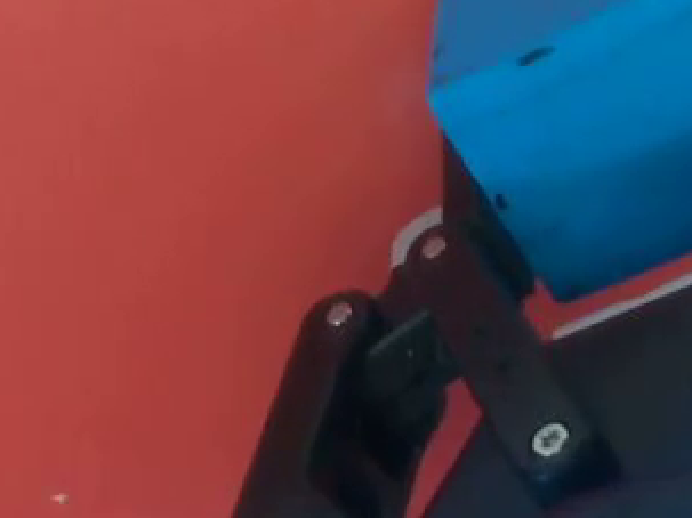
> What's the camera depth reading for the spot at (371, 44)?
29.3 cm
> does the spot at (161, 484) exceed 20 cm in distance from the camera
Yes
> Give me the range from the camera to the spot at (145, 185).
32.2 cm
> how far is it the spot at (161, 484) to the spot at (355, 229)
10.3 cm
